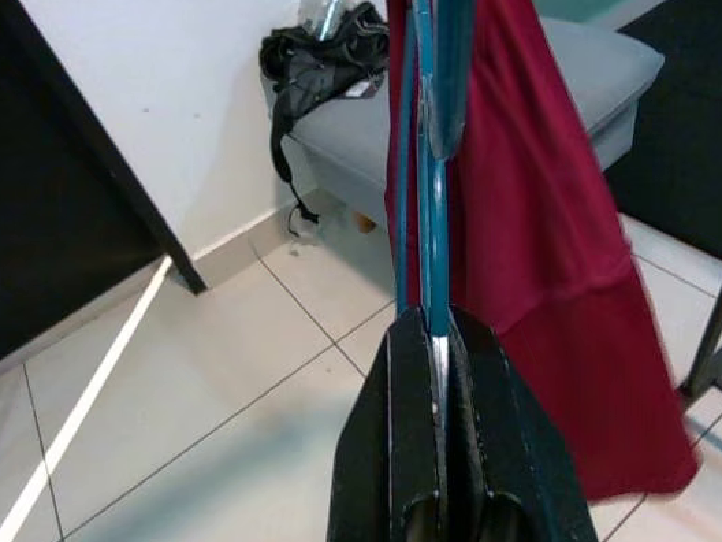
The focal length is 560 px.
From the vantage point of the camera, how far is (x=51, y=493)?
1038 mm

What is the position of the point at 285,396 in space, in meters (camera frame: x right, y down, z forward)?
(-0.134, 0.222, 1.010)

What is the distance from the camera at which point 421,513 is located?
0.07 m

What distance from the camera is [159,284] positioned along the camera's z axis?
1313mm

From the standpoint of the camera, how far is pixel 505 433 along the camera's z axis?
71mm

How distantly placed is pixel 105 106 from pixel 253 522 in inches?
28.79

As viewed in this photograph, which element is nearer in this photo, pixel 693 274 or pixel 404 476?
pixel 404 476

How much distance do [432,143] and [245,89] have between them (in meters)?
1.06

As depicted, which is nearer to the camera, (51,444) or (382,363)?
(382,363)

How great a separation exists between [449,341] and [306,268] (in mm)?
1126

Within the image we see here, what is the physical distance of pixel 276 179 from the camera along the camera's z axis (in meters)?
1.20

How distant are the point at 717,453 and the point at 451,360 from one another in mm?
850

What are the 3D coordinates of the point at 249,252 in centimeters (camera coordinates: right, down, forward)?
(-24.7, -4.2, 125.0)

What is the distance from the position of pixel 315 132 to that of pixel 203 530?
66.1 cm

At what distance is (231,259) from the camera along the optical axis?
1238 mm

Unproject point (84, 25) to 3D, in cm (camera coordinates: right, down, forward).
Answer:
(-44.2, -39.3, 89.5)

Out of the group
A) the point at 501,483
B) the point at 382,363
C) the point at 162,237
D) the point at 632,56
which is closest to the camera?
the point at 501,483

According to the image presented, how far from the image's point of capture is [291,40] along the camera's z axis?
0.99 m

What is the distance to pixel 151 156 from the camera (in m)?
1.06

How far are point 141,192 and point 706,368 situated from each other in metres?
0.97

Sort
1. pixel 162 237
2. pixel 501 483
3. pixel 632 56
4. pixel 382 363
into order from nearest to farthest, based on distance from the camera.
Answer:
pixel 501 483 < pixel 382 363 < pixel 632 56 < pixel 162 237

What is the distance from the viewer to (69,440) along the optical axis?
3.600 feet

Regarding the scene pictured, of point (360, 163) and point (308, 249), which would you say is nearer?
point (360, 163)
